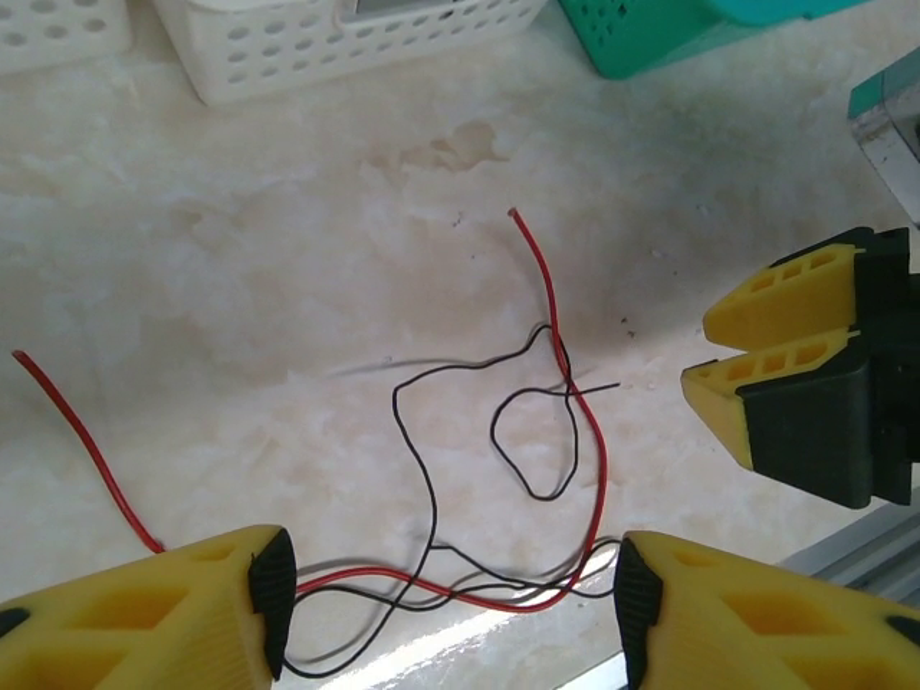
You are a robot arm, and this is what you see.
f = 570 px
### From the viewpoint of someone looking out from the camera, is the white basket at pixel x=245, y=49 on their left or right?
Left

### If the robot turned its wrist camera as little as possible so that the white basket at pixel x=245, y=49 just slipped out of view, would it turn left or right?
Right

